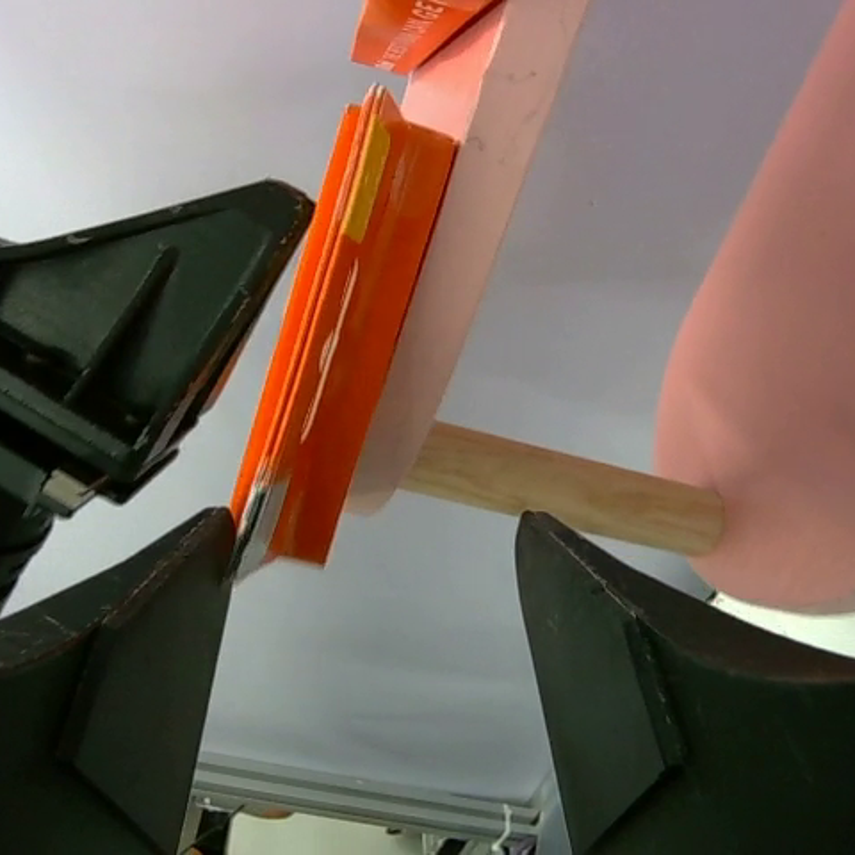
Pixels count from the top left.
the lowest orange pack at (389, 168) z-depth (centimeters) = 13.3
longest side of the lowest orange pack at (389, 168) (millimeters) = 92
